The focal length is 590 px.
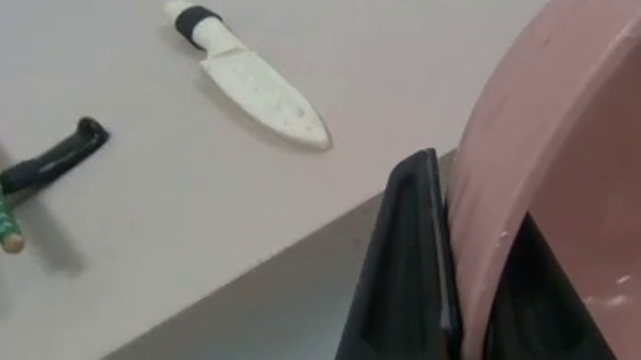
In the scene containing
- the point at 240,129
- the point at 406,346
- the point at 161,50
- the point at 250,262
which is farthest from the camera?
the point at 161,50

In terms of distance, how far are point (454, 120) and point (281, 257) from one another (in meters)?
0.103

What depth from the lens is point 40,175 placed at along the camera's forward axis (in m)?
0.297

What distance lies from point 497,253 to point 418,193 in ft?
0.089

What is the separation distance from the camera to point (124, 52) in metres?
0.394

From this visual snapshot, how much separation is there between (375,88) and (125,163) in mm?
128

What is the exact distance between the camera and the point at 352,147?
26.9 centimetres

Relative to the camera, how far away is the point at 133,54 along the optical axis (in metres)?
0.392

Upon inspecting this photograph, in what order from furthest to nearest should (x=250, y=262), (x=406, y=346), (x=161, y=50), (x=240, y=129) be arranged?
1. (x=161, y=50)
2. (x=240, y=129)
3. (x=250, y=262)
4. (x=406, y=346)

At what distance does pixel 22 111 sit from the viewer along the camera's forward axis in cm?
36.4

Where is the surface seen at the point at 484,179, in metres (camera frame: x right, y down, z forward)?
(0.024, 0.000, 0.081)

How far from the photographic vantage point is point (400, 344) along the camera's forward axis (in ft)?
0.238

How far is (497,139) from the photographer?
8.3 cm

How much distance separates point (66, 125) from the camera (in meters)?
0.340

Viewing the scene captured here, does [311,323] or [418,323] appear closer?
[418,323]

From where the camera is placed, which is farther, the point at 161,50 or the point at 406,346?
the point at 161,50

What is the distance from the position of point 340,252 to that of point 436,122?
0.076 meters

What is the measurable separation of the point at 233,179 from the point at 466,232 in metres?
0.199

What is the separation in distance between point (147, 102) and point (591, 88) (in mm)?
304

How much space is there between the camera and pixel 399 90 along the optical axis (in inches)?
11.69

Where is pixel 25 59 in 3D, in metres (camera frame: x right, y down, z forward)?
(-0.190, -0.079, 0.419)

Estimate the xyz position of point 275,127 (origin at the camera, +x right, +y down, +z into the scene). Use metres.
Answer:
(-0.019, -0.025, 0.282)

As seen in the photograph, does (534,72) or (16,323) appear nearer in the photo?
(534,72)
